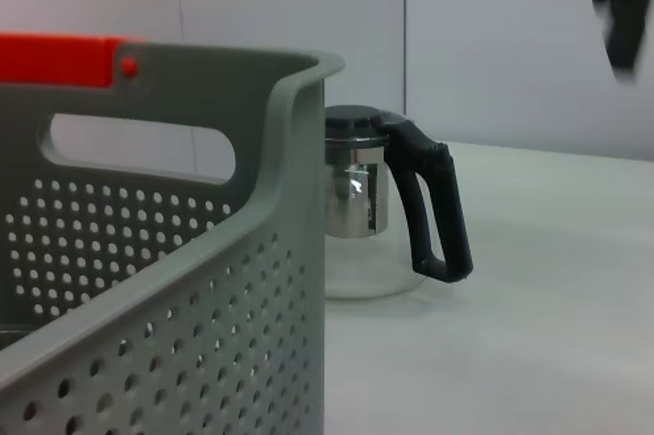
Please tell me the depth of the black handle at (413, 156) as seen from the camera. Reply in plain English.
The black handle at (413, 156) appears at a camera distance of 0.502 m.
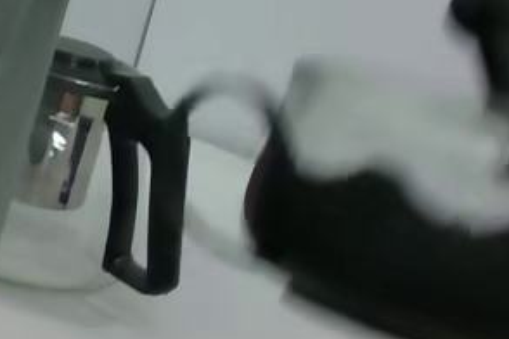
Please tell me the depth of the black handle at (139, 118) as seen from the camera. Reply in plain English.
The black handle at (139, 118) appears at a camera distance of 0.507 m.
